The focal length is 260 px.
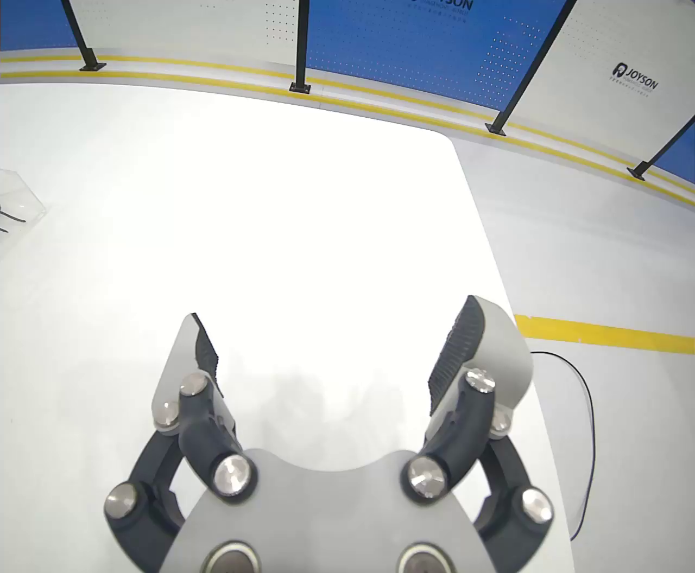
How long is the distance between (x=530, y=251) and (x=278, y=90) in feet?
5.747

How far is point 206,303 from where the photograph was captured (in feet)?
0.670

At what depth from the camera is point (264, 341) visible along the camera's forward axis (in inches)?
7.67

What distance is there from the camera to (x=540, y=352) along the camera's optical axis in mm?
1130

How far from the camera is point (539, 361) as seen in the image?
3.653 feet

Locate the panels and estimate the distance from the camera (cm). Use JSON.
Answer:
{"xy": [412, 43], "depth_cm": 146.3}

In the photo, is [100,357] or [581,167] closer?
[100,357]

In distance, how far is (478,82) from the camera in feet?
5.422

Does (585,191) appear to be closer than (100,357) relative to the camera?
No

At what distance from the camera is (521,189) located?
164.9cm

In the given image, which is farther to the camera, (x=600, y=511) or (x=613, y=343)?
(x=613, y=343)

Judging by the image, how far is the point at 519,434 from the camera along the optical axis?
0.183 m

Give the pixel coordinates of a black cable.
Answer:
[593,434]

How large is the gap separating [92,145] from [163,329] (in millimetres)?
269

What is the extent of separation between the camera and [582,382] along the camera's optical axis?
1.084m

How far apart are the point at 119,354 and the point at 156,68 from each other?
226.5 cm

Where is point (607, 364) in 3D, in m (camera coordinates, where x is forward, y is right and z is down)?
(1.146, 1.269, 0.384)

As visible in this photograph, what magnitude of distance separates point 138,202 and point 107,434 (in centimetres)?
20.3

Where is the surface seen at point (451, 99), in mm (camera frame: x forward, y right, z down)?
(1813, 814, -1317)

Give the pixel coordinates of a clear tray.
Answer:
(23, 198)
